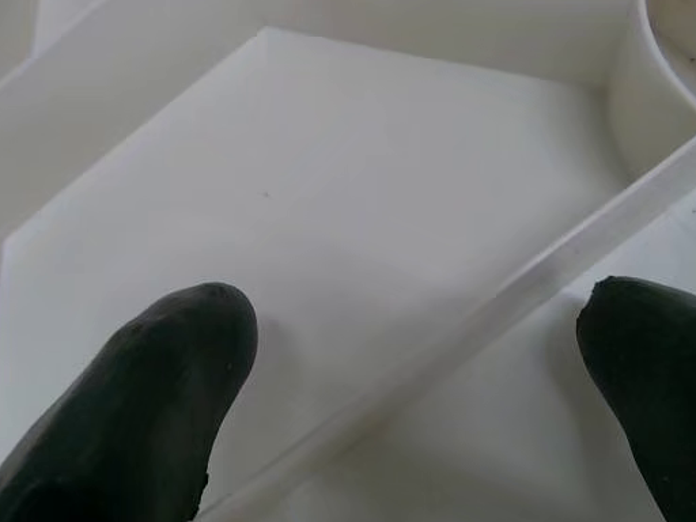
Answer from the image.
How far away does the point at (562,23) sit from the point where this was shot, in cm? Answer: 12.0 centimetres
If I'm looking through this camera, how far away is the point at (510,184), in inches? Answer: 5.1 inches
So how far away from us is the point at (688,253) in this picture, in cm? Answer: 11.2 centimetres
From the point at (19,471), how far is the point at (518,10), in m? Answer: 0.125 metres
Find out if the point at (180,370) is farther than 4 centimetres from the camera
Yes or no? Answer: yes
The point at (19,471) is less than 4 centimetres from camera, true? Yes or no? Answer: no
